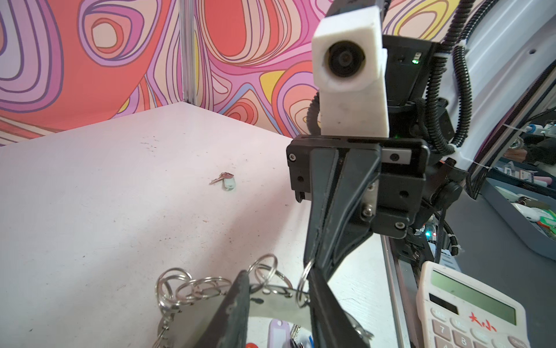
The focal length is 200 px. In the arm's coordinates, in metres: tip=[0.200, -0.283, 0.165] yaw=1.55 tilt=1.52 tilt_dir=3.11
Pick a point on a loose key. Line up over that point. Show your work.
Loose key: pixel (225, 180)
Spot straight below the gripper: (278, 284)
Offset right in the picture ≈ -0.084 m
Offset up in the picture ≈ 0.281 m
Picture right, in the arm's axes = (cos(yaw), sin(yaw)) = (cos(1.55), sin(1.55)) = (0.021, 1.000)
Picture up, in the arm's axes = (-sin(yaw), cos(yaw)) = (-1.000, 0.021)
Move = offset right * picture right + offset up * picture up = -0.084 * (0.021, 1.000) + 0.281 * (-1.000, 0.021) = (-0.283, -0.078) m
New position = tip + move = (0.200, -0.283) + (-0.283, -0.078) = (-0.083, -0.361) m
Length of the move = sqrt((-0.283)^2 + (-0.078)^2) = 0.294 m
Lined up to begin with (within 0.02 m)? 0.294 >= 0.02, so no
